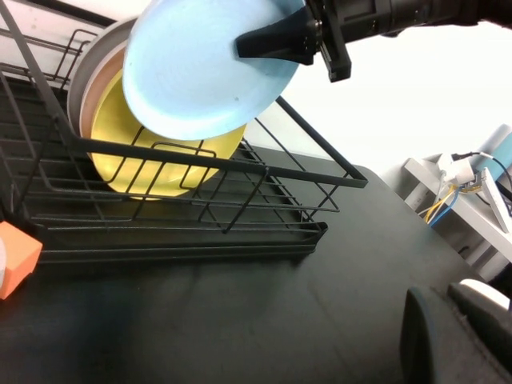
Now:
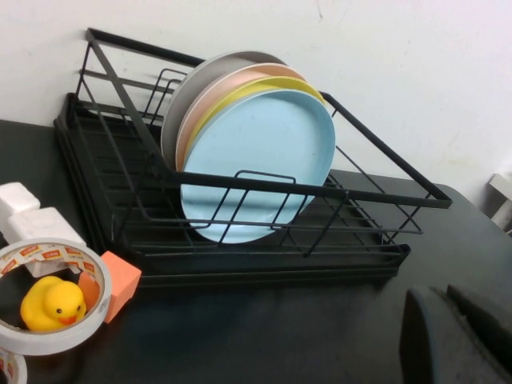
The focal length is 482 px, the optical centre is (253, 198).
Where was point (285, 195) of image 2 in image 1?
[205, 169]
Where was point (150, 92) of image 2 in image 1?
[60, 54]
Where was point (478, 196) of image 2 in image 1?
[393, 178]
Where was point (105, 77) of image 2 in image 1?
[7, 33]
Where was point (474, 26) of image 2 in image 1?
hidden
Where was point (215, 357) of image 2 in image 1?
[124, 335]
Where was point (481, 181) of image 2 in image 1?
[397, 165]
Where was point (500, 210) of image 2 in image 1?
[413, 192]
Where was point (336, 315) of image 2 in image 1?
[253, 291]
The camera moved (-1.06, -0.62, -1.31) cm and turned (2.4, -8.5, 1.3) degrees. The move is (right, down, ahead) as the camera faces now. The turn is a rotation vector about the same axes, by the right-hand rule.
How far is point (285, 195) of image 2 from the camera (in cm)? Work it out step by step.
In image 1: (205, 169)
Lens distortion: small
With the camera's turn undone = (205, 169) rotated by (-2.4, 8.5, -1.3) degrees = (276, 190)
Parallax in x = 276 - 285 = -9 px, too small to triangulate
Depth ≈ 57.8 cm
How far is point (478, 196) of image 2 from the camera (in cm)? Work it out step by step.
In image 1: (393, 178)
Lens distortion: small
With the camera's turn undone = (393, 178) rotated by (-2.4, 8.5, -1.3) degrees = (474, 193)
Parallax in x = 474 - 478 = -4 px, too small to triangulate
Depth ≈ 130.8 cm
